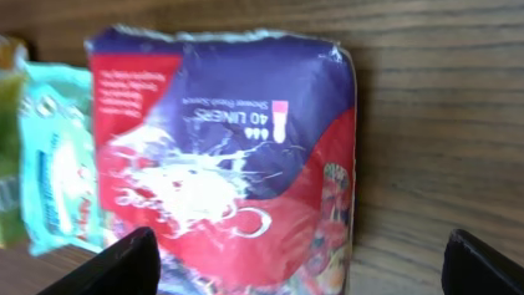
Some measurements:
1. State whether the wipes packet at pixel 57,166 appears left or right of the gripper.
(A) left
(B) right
(A) left
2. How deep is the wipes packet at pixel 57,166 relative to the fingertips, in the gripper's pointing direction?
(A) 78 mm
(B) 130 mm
(B) 130 mm
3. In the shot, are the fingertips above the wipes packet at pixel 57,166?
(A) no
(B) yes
(A) no
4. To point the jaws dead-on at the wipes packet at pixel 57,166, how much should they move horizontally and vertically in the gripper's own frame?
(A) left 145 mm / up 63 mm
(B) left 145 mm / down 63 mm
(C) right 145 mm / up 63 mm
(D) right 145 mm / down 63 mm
(B) left 145 mm / down 63 mm
